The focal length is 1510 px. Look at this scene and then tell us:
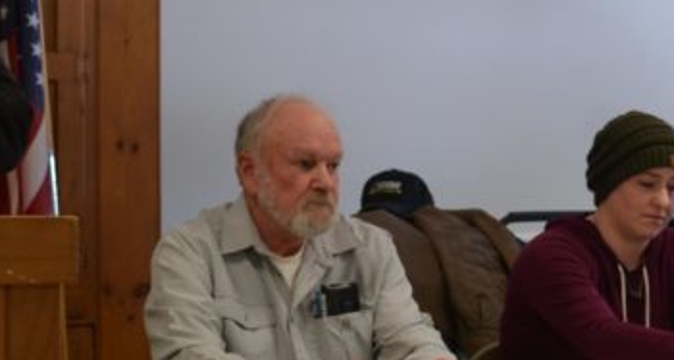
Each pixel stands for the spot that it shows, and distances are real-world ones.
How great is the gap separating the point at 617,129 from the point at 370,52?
233cm

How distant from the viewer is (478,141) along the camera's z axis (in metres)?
5.29

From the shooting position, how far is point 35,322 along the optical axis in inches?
61.9

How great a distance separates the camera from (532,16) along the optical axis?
209 inches

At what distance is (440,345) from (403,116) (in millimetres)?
2628

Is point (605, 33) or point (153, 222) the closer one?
point (153, 222)

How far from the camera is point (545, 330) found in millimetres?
2717

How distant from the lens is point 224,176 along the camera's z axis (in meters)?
4.80

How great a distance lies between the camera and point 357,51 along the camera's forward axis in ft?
16.6

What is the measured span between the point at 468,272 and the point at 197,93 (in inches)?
53.1

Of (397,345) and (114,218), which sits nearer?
(397,345)

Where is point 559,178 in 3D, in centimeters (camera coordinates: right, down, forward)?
(80, -1, 544)

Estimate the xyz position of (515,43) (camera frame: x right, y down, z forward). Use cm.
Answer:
(63, -48, 529)

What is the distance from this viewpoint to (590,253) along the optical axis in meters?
2.76

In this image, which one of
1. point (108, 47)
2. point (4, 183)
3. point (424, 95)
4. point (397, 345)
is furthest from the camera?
point (424, 95)

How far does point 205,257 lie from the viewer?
251 cm

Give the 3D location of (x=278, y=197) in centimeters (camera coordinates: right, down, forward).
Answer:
(-10, 3, 255)

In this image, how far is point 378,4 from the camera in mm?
5039

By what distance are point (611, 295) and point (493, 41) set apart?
2578 mm

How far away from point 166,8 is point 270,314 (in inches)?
92.4

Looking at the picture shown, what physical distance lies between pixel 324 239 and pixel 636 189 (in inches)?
23.3

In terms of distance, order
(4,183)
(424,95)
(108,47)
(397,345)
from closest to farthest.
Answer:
(397,345), (4,183), (108,47), (424,95)
